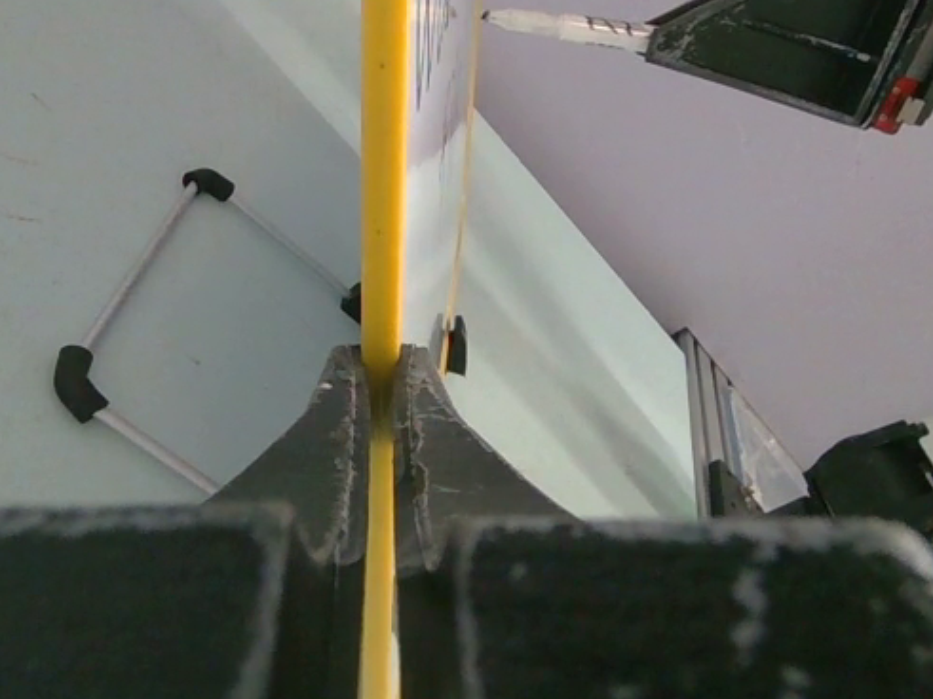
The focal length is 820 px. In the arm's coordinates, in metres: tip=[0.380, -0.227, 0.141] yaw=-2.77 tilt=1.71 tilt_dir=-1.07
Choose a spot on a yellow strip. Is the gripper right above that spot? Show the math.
Yellow strip: at (382, 306)
Spot straight below the gripper: (30, 637)
Offset right in the picture ~ -0.019 m, ignoring height (the point only appears right of the landing spot because of the viewpoint)
Offset up in the picture ~ -0.015 m, ignoring height (the point only appears above the landing spot because of the viewpoint)
Picture right, in the arm's axes = (cos(yaw), sin(yaw)) = (cos(-2.77), sin(-2.77)) = (-0.932, -0.363)
Picture up, in the arm's axes = (-sin(yaw), cos(yaw)) = (0.363, -0.932)
Move = offset right * picture right + offset up * picture up = -0.019 * (-0.932, -0.363) + (-0.015) * (0.363, -0.932) = (0.012, 0.021) m
New position = tip + move = (0.380, -0.227) + (0.012, 0.021) = (0.392, -0.206) m
Length of the move = sqrt(0.012**2 + 0.021**2) = 0.024 m
Lined up (within 0.02 m)? 0.024 >= 0.02, so no
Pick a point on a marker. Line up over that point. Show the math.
Marker: at (612, 33)
Spot straight below the gripper: (30, 637)
Offset right in the picture ~ 0.077 m
Offset up in the picture ~ 0.194 m
Picture right, in the arm's axes = (cos(yaw), sin(yaw)) = (cos(-2.77), sin(-2.77)) = (-0.932, -0.363)
Picture up, in the arm's axes = (-sin(yaw), cos(yaw)) = (0.363, -0.932)
Move = offset right * picture right + offset up * picture up = 0.077 * (-0.932, -0.363) + 0.194 * (0.363, -0.932) = (-0.001, -0.209) m
New position = tip + move = (0.380, -0.227) + (-0.001, -0.209) = (0.379, -0.436) m
Length of the move = sqrt((-0.001)**2 + (-0.209)**2) = 0.209 m
Lined up before the move (within 0.02 m)? 0.209 >= 0.02, so no
